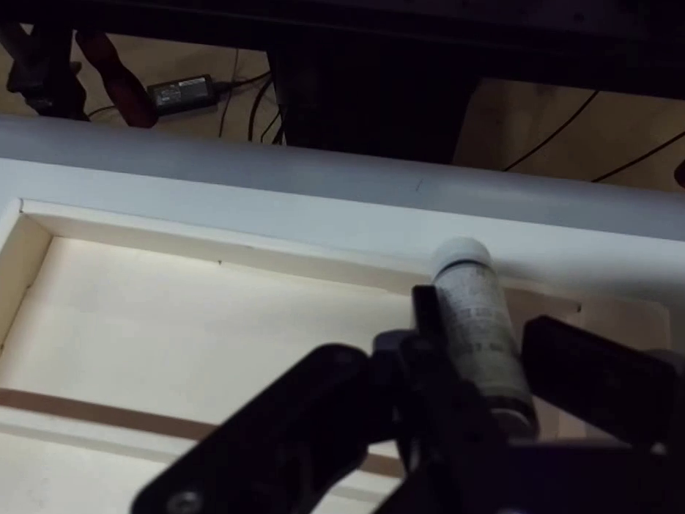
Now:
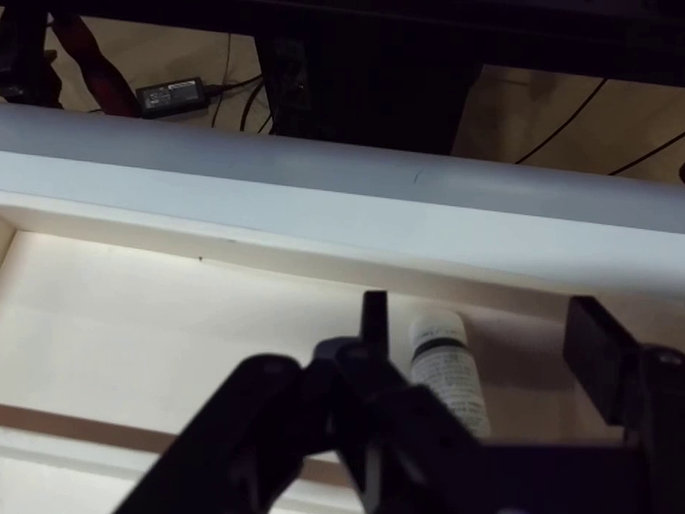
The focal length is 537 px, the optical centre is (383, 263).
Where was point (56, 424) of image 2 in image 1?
[93, 413]
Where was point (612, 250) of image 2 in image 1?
[600, 254]
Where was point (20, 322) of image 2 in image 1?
[58, 320]
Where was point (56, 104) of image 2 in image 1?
[83, 115]
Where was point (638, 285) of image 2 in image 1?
[623, 287]
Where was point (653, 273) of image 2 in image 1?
[637, 275]
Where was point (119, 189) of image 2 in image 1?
[145, 198]
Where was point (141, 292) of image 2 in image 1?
[167, 293]
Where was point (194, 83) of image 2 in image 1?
[204, 81]
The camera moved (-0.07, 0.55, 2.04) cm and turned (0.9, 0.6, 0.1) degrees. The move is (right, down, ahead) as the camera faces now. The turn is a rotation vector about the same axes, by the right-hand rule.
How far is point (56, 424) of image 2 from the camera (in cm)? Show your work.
Match in image 1: (93, 413)
Lens distortion: small
Without the rotation = (93, 413) rotated by (-0.9, -0.6, -0.1) degrees = (85, 424)
Parallax in x = 85 - 56 = 29 px
Pixels from centre = 85 - 383 = -298 px
Depth = (focal length × move right - pixels from centre × move ahead) / parallax = (537 × (-0.07) - (-298) × 2.04) / 29 = (-37.59 - (-607.92)) / 29 = 570.33 / 29 = 19.7 cm
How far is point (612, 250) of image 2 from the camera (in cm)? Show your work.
Match in image 1: (600, 254)
Lens distortion: small
Without the rotation = (600, 254) rotated by (-0.9, -0.6, -0.1) degrees = (593, 262)
Parallax in x = 593 - 612 = -19 px
Pixels from centre = 593 - 383 = 210 px
Depth = (focal length × move right - pixels from centre × move ahead) / parallax = (537 × (-0.07) - 210 × 2.04) / (-19) = (-37.59 - 428.4) / (-19) = -465.99 / (-19) = 24.5 cm
